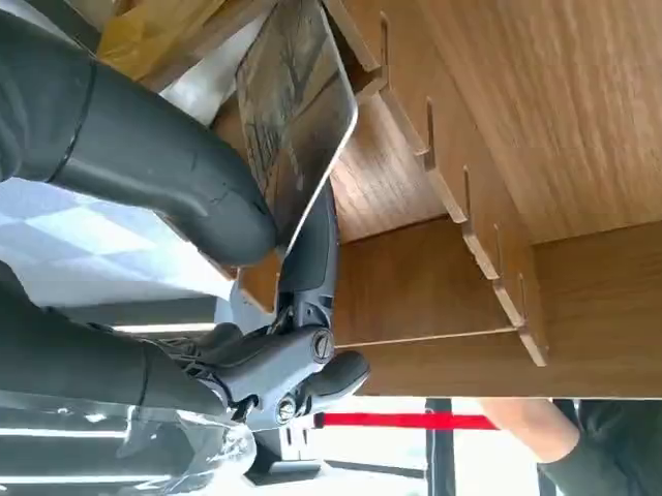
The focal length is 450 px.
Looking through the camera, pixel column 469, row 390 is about 0.7 ft away.
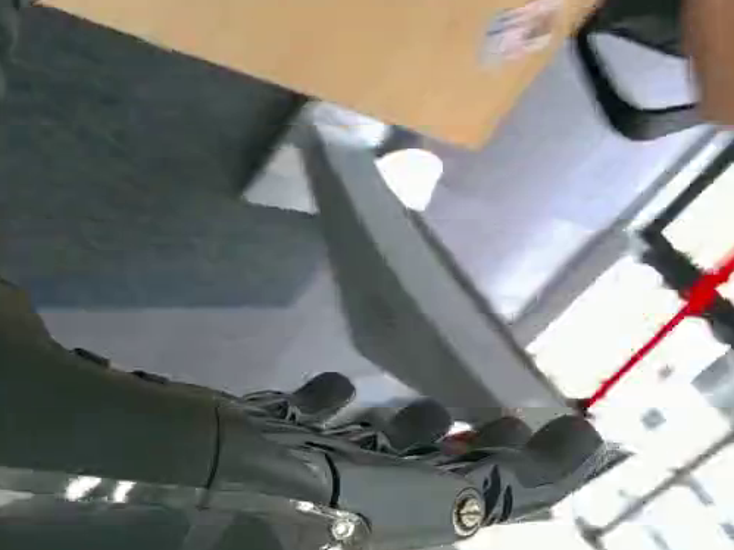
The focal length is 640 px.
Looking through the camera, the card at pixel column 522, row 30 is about 1.8 ft away.
